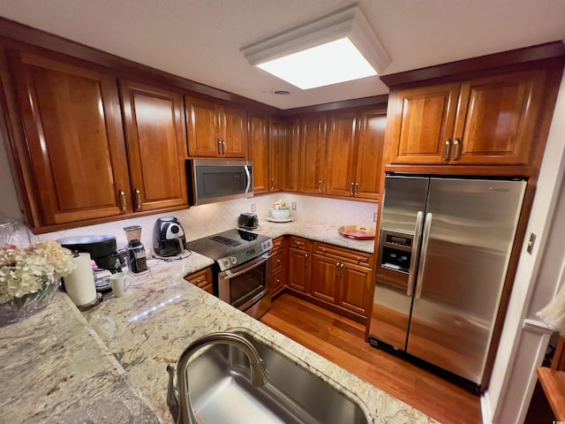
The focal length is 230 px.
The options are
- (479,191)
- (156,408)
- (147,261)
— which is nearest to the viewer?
(156,408)

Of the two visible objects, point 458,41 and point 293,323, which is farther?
point 293,323

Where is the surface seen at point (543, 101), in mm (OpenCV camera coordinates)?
(1498, -636, 1310)

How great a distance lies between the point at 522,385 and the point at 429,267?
2.56 ft

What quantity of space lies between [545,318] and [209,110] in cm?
246

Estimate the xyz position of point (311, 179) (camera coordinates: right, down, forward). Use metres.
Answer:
(0.35, -0.39, 2.76)

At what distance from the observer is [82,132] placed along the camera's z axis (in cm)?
134

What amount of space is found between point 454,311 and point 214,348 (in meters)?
1.71

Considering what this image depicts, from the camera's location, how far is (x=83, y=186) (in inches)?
54.2

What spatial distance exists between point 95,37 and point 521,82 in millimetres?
2375

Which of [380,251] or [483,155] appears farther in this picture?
[380,251]

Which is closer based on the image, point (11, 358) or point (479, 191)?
point (11, 358)

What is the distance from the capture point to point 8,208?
1.37 metres

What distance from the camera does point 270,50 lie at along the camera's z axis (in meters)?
1.21

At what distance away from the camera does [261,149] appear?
8.52ft

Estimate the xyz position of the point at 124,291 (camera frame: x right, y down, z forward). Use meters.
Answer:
(-0.97, 0.48, 1.40)

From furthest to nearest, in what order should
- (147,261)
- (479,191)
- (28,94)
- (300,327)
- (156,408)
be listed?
(300,327)
(147,261)
(479,191)
(28,94)
(156,408)

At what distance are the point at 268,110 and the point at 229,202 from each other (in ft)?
3.75

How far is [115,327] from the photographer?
1090 mm

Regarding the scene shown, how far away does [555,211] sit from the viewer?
45.8 inches

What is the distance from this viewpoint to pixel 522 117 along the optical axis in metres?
1.37

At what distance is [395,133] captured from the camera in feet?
5.86

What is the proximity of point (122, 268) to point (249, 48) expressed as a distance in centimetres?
171
